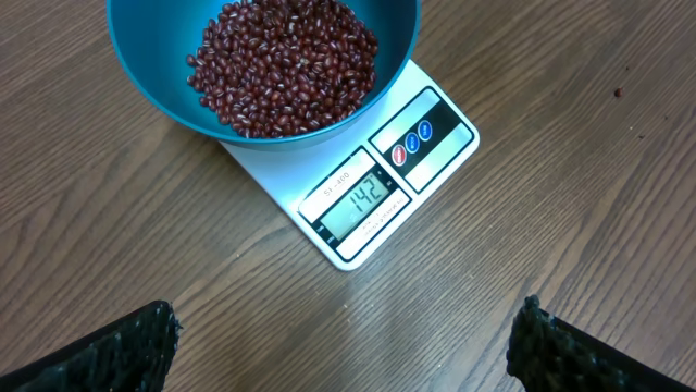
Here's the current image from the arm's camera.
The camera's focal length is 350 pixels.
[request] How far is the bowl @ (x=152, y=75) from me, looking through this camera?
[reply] ~20.0 cm
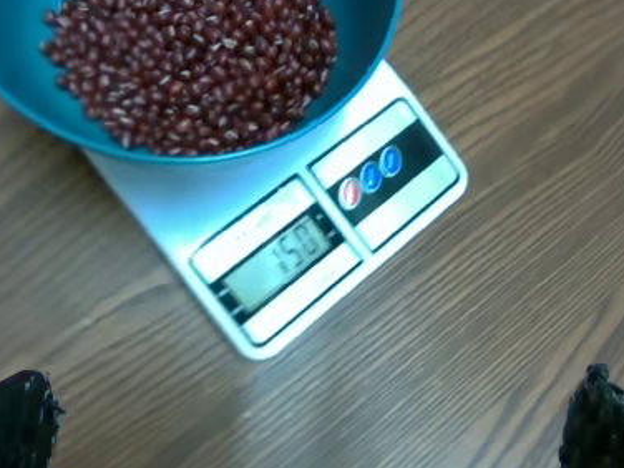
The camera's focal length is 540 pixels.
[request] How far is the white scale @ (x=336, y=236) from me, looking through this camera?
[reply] ~27.1 cm
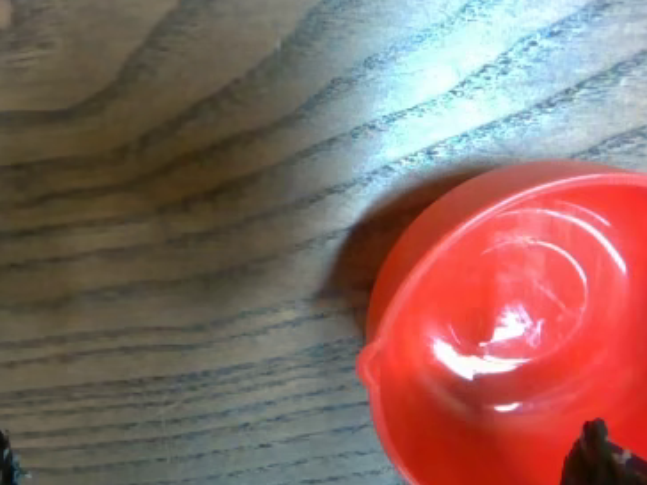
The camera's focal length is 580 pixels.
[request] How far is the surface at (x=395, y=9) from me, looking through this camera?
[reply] ~11.0 cm
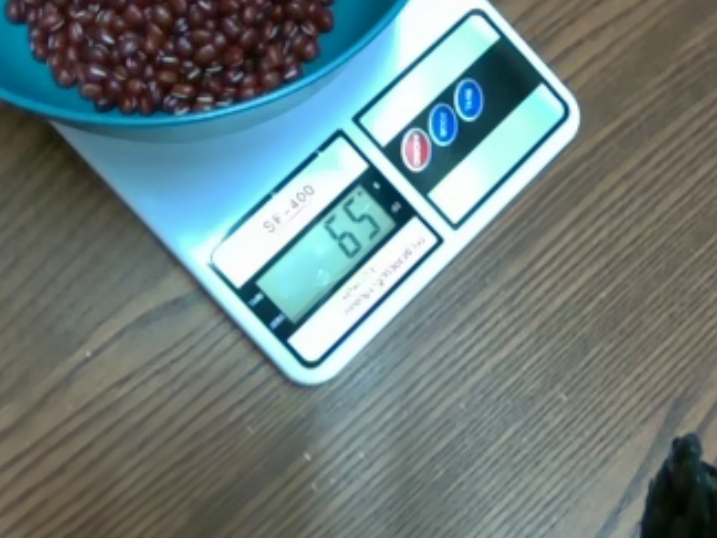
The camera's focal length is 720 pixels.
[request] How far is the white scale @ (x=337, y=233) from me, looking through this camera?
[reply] ~25.8 cm
